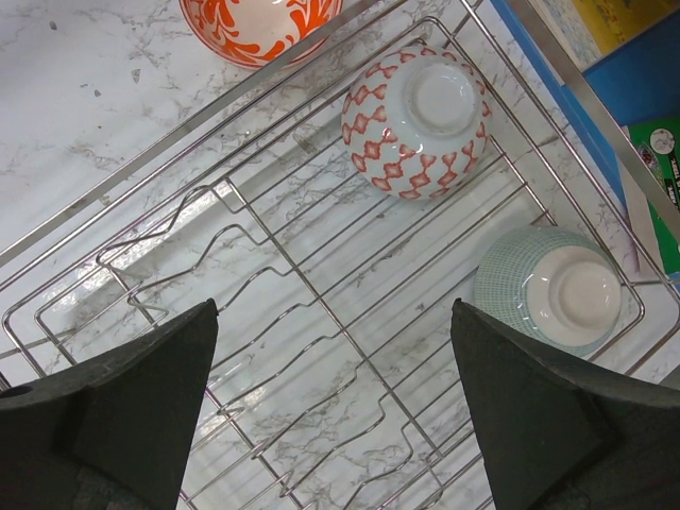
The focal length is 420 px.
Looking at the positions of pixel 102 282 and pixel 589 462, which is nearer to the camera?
pixel 589 462

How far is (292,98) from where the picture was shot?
34.7cm

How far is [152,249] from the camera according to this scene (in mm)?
332

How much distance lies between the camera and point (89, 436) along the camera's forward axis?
74mm

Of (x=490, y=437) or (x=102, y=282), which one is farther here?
(x=102, y=282)

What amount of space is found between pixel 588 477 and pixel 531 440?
0.02 metres

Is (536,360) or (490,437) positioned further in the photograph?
(490,437)

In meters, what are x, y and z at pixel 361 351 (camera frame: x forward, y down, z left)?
(0.346, 0.079, -0.020)

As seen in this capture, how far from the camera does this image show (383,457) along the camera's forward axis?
1.138 feet

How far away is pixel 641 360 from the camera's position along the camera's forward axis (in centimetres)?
29.0

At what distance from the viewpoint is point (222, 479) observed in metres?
0.33

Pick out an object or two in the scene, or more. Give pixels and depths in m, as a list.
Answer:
- pale green bowl (548, 286): 0.285 m
- rack (277, 247): 0.317 m

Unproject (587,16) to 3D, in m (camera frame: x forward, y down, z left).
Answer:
(0.337, -0.196, -0.204)

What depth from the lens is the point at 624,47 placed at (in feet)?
1.16

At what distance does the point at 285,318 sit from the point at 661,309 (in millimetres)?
342

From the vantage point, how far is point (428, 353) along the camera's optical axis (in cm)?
35.3

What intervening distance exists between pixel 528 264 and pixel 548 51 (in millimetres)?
140

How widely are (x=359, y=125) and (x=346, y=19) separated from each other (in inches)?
2.75
